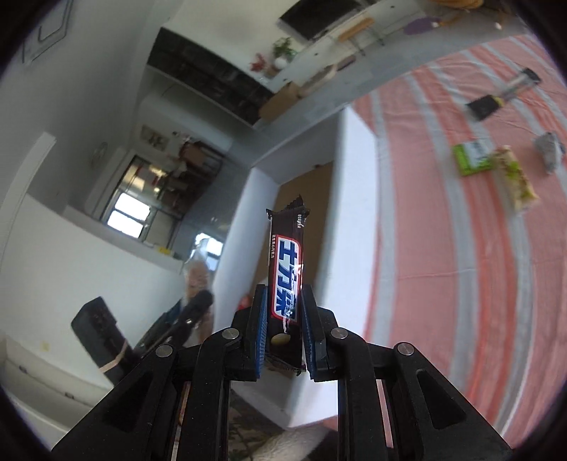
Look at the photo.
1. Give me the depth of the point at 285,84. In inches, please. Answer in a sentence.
The camera is separated from the point at 285,84 by 96.5 in.
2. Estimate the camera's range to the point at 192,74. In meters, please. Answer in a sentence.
The point at 192,74 sits 2.503 m from the camera.
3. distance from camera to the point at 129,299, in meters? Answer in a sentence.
From the lens, the point at 129,299 is about 1.595 m away.
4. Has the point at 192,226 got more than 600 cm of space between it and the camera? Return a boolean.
False
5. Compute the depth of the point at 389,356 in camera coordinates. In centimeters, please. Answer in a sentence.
Seen from the camera, the point at 389,356 lies at a depth of 6.5 cm.
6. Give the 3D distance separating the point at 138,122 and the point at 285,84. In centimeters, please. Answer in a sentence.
distance from the point at 138,122 to the point at 285,84 is roughly 346.5 cm
